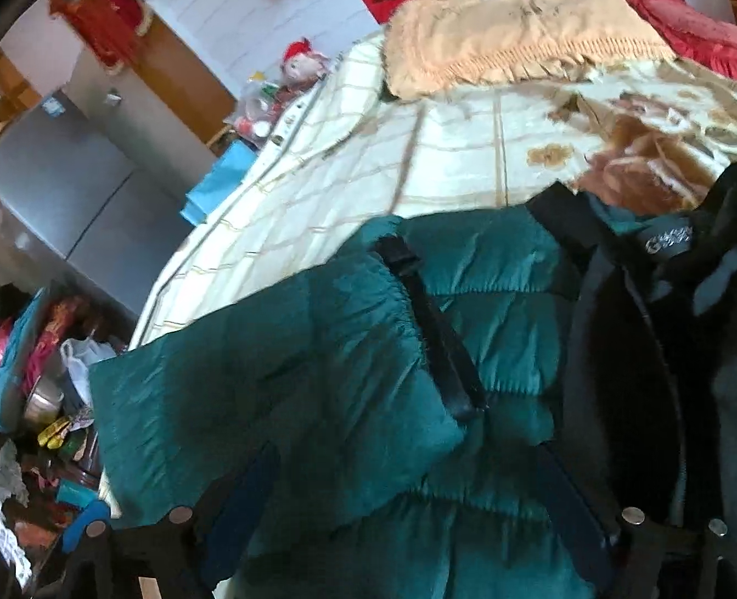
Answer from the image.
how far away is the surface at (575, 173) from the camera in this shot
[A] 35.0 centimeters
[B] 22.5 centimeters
B

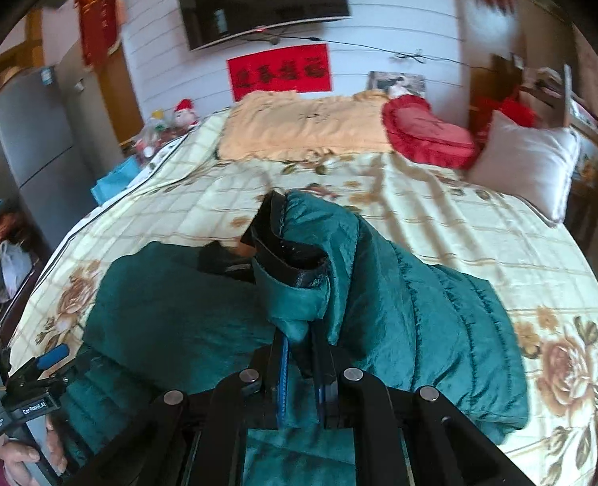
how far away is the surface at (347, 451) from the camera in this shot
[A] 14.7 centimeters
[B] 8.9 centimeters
A

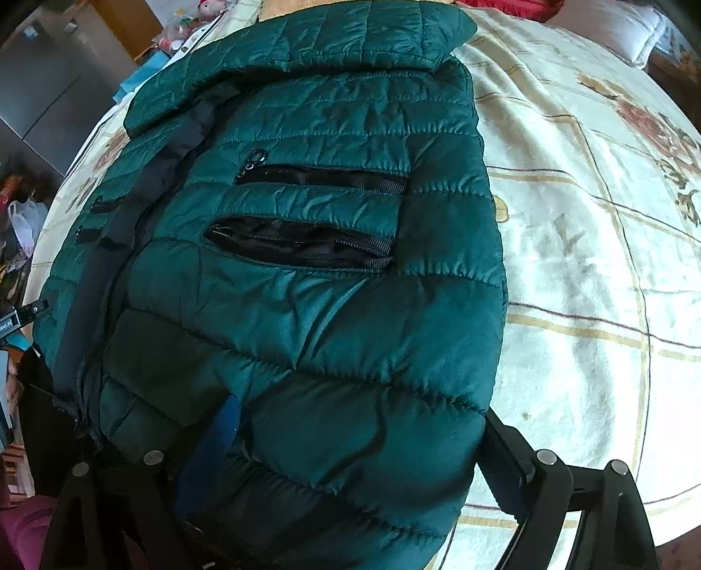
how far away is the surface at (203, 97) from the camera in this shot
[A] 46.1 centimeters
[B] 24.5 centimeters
B

